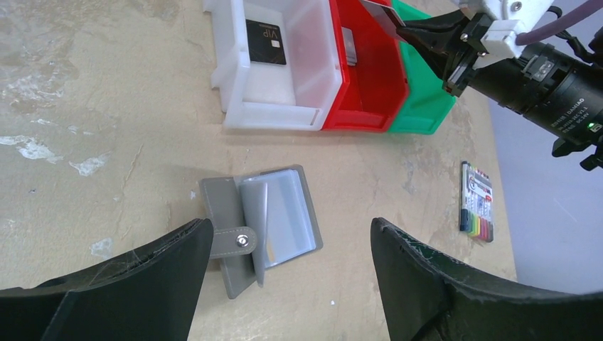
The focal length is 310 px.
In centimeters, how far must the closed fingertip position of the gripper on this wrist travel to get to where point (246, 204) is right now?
15.0

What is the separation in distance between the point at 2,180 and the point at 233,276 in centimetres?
18.6

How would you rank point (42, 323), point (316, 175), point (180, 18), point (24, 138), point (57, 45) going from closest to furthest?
1. point (42, 323)
2. point (24, 138)
3. point (57, 45)
4. point (180, 18)
5. point (316, 175)

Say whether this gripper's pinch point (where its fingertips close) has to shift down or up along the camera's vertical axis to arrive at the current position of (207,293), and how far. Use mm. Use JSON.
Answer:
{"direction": "down", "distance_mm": 90}

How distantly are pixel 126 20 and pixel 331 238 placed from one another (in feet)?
1.05

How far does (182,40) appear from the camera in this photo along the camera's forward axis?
1.042 ft

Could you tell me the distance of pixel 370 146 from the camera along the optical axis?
45.7cm

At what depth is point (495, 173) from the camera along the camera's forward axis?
0.69 m

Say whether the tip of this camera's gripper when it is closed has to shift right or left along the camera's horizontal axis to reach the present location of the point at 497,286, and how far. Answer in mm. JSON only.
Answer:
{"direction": "right", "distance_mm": 52}

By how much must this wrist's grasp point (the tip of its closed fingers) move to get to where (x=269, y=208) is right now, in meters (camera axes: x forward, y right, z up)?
(0.181, -0.032, -0.013)

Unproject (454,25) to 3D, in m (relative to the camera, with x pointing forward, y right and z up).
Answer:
(0.268, 0.131, 0.131)

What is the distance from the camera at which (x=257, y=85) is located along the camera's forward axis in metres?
0.36

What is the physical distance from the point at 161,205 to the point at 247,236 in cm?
9.7

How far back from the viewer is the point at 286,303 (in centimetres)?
33.5

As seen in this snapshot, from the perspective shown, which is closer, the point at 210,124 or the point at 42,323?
the point at 42,323

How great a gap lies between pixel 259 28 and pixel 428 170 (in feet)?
1.19

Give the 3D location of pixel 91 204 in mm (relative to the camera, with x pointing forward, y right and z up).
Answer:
(249, -176, -25)

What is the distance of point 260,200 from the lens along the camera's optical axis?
0.28 meters

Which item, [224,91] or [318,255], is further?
[318,255]

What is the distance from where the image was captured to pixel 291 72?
39.2cm

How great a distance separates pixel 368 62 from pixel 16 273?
17.45 inches

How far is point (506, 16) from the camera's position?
18.9 centimetres

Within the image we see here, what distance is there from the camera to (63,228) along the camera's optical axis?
0.24 metres

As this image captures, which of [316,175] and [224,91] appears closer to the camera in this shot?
[224,91]

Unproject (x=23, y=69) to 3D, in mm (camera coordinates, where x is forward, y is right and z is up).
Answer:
(238, -223, 81)

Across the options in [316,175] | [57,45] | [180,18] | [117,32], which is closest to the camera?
[57,45]

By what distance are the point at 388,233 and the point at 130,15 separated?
318mm
